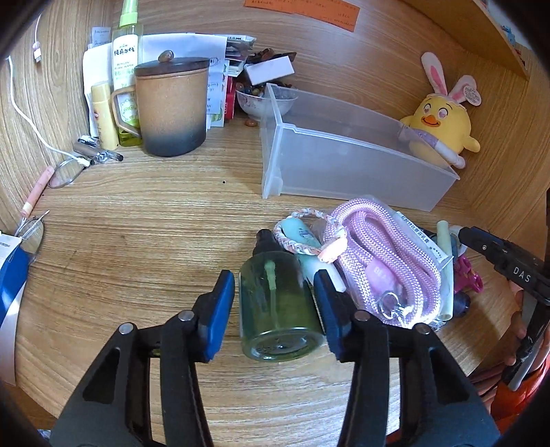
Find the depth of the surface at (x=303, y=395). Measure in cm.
approximately 10 centimeters
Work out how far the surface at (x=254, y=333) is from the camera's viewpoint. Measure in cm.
approximately 8 centimeters
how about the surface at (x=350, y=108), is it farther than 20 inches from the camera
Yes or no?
no
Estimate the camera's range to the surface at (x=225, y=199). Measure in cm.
approximately 20 centimeters
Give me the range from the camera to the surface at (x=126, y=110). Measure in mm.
approximately 192 millimeters
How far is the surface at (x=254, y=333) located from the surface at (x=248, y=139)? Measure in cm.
approximately 27 centimeters
